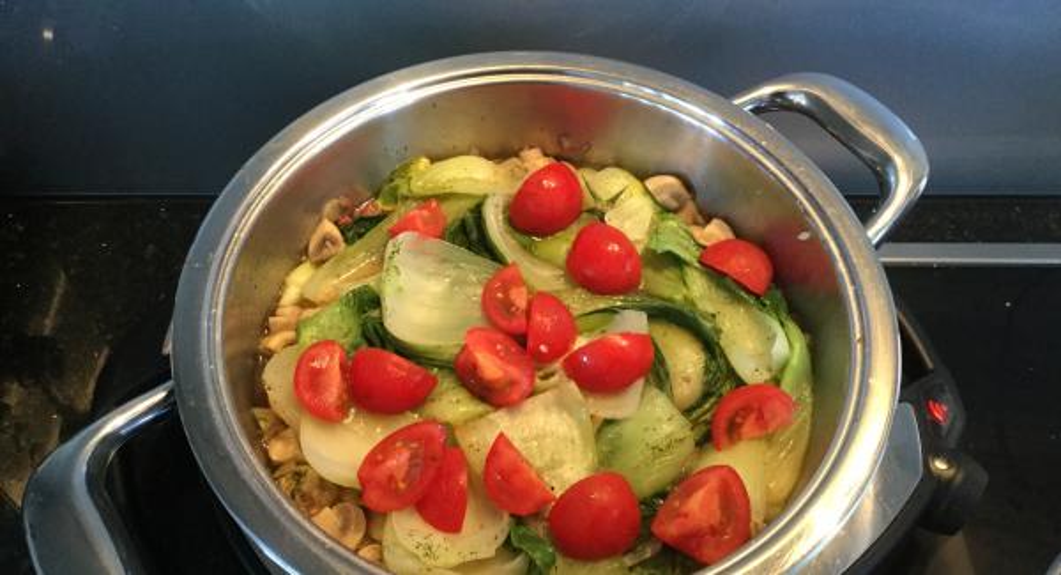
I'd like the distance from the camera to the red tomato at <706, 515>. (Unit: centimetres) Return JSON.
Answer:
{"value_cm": 47.3}
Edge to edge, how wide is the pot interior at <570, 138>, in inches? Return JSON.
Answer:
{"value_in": 9.6}
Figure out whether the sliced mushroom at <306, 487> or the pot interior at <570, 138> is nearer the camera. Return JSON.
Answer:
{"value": "sliced mushroom"}
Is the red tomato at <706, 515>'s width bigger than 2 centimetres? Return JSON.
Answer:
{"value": true}
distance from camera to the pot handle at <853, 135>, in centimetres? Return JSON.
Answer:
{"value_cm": 54.0}
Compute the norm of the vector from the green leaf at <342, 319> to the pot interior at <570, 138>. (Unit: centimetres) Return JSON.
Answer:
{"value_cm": 14.3}
